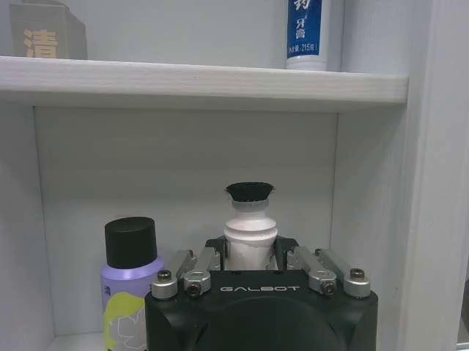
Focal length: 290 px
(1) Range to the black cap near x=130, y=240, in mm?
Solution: 191 millimetres
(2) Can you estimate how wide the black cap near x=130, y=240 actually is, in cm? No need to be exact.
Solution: 3 centimetres
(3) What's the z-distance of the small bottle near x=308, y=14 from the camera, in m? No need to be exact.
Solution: 0.22 metres
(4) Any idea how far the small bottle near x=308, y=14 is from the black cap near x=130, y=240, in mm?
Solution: 209 millimetres
